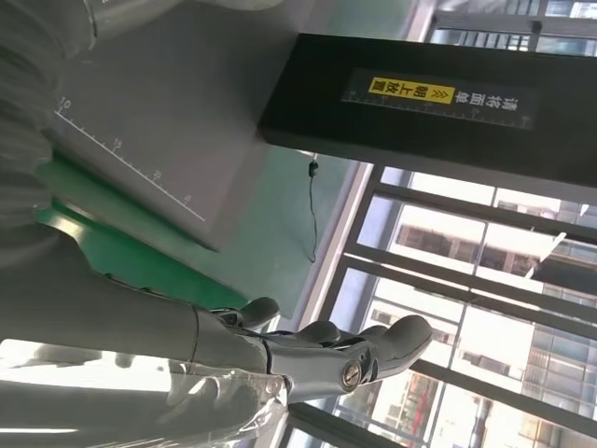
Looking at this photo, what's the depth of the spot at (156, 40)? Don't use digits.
Twenty-eight centimetres.
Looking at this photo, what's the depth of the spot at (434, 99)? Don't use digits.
Thirty-four centimetres.
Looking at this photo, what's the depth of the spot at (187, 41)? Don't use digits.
Thirty centimetres.
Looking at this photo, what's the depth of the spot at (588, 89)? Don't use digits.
Thirty centimetres.
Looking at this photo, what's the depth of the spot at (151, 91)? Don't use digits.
Twenty-eight centimetres.
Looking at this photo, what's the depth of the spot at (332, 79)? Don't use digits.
Thirty-nine centimetres.
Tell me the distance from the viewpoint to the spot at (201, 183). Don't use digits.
Thirty-five centimetres.
